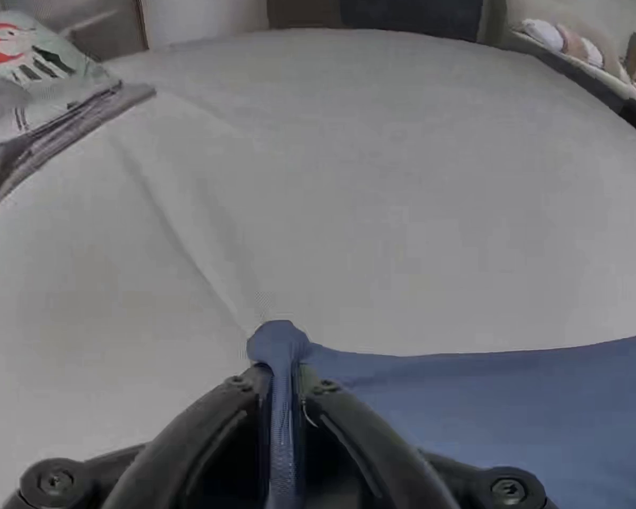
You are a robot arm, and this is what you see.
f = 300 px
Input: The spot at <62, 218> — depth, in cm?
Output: 21.2 cm
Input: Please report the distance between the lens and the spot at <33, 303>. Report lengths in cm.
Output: 15.5 cm
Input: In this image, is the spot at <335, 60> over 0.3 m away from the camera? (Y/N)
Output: Y
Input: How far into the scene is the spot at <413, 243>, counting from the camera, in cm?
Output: 20.1 cm
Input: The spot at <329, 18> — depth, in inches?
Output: 49.2 in
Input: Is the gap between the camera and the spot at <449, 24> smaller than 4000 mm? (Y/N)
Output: Y
